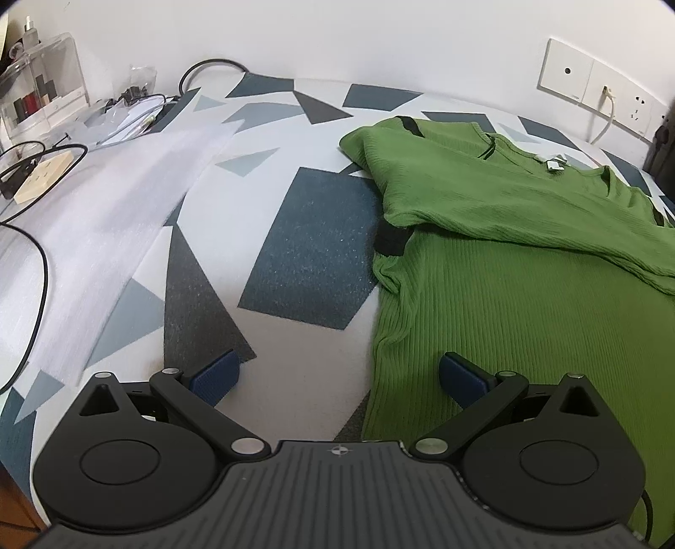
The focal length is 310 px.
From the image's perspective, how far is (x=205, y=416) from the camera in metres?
0.071

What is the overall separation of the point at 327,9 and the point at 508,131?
12.58 inches

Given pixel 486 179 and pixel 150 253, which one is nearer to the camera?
pixel 150 253

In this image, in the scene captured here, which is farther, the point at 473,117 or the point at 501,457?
the point at 473,117

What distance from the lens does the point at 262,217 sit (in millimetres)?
223

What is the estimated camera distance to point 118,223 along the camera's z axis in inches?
8.79

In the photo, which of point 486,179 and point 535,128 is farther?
point 535,128

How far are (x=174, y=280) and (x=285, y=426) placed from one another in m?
0.118

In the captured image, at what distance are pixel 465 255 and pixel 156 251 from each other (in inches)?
8.60

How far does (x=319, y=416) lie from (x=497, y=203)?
0.196 meters

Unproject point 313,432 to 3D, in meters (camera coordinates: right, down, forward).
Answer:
(-0.012, 0.071, 0.134)

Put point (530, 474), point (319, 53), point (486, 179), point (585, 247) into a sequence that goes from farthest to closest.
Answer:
point (319, 53) → point (486, 179) → point (585, 247) → point (530, 474)

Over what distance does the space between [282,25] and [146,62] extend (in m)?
0.273

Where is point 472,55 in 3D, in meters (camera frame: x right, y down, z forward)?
(0.202, -0.341, 0.354)

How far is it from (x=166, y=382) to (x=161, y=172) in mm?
266

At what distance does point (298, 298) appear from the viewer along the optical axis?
7.12 inches

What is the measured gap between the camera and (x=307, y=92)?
0.390 meters

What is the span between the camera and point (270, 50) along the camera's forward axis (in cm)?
39.8

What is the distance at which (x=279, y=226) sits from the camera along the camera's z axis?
218 millimetres

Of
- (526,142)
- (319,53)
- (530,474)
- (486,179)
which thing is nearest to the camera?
(530,474)

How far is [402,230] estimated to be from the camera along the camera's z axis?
7.20 inches

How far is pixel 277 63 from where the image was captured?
0.416 m

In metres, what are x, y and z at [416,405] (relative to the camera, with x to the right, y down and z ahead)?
(0.037, 0.060, 0.140)
